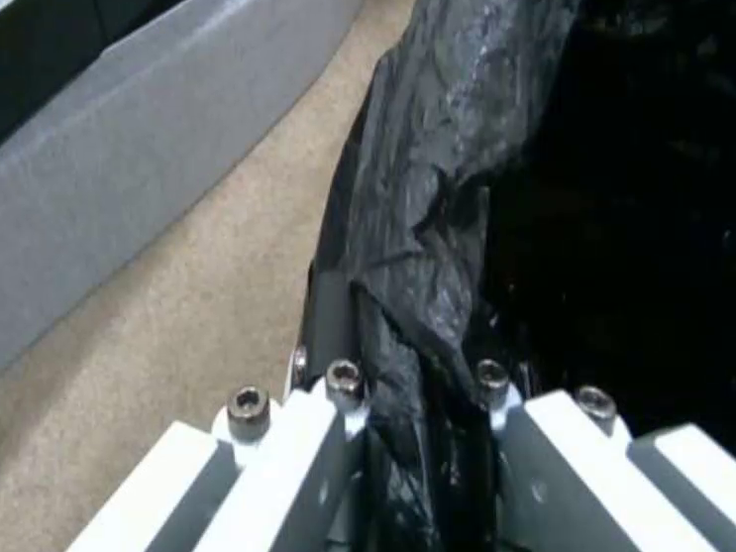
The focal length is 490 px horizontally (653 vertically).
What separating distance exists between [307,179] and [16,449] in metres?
0.416

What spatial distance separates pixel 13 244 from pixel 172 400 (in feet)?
0.616

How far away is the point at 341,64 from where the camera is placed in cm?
82.2

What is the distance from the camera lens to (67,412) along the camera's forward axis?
1.566 ft

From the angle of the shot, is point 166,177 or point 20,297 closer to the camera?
point 20,297

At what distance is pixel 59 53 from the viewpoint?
41.2 centimetres

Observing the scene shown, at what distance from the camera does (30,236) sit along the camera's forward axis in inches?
17.38

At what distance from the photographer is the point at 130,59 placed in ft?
1.567

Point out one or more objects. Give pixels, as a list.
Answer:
- trash bin (461,154)

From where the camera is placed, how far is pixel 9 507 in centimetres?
42.9

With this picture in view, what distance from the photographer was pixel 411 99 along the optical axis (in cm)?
12.1

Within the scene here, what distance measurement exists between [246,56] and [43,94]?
0.826 ft

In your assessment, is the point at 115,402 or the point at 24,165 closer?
the point at 24,165

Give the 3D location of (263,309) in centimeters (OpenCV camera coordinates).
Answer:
(-12.3, 3.0, 57.0)

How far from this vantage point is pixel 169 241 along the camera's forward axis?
1.968ft

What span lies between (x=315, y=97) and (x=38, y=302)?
456mm

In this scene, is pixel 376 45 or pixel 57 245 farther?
pixel 376 45

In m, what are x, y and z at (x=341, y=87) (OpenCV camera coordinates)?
(-0.044, -0.234, 0.793)
